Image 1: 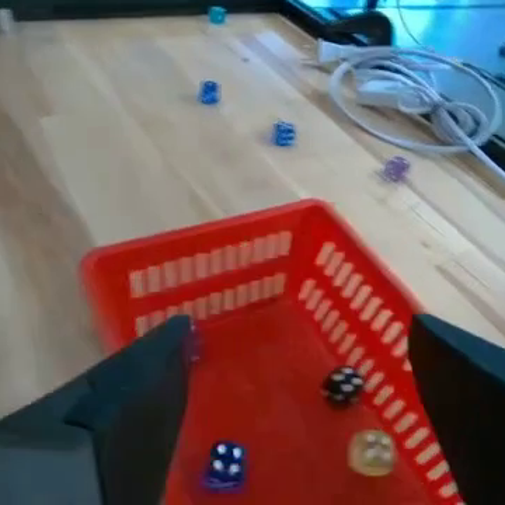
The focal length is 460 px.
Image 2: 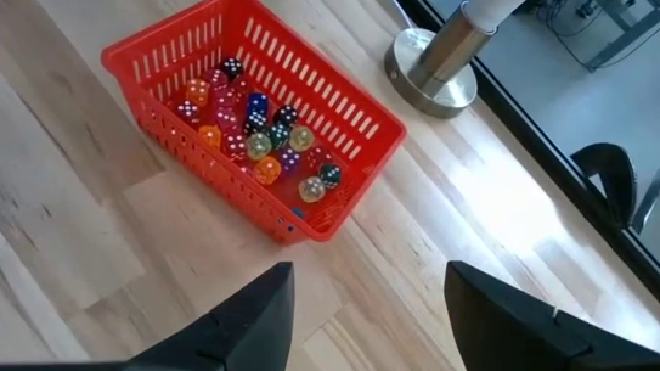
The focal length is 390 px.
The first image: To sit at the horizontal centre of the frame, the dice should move left.
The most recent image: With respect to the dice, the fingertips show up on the right side of the frame.
